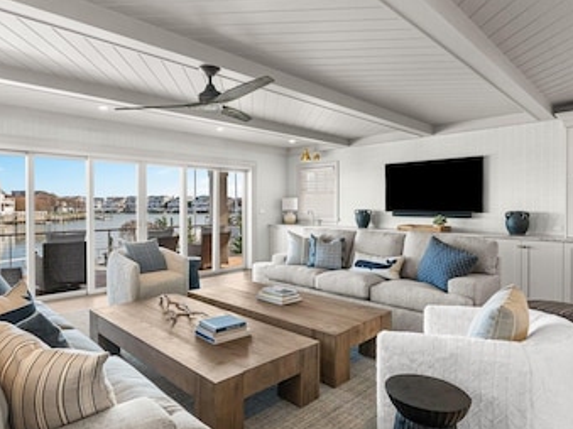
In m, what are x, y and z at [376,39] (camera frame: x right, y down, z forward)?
(0.59, -1.21, 2.96)

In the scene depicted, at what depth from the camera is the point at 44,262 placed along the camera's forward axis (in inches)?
190

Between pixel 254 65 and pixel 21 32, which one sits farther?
pixel 254 65

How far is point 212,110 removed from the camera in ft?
14.1

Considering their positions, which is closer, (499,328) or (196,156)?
(499,328)

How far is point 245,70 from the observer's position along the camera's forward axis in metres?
3.25

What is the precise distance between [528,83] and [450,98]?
0.80m

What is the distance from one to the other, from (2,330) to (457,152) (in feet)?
19.4

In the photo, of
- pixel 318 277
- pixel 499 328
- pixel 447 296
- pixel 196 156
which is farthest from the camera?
pixel 196 156

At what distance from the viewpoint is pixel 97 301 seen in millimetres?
4910

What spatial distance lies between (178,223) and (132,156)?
137cm

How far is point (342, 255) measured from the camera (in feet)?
16.6

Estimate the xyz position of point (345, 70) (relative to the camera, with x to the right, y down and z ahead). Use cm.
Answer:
(48, -126, 369)

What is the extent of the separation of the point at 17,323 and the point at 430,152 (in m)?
5.75

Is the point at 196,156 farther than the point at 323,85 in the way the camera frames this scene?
Yes

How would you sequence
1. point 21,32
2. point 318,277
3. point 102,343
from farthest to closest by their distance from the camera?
point 318,277 → point 102,343 → point 21,32

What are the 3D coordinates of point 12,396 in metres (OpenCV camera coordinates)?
(-0.84, 0.56, 1.16)

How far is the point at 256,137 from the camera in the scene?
661 centimetres

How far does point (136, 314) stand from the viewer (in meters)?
3.01

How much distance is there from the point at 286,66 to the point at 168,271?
2.47 m

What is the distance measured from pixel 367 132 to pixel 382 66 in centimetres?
306

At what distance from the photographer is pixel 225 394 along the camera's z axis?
2067 millimetres

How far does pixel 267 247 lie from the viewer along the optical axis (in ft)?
25.6
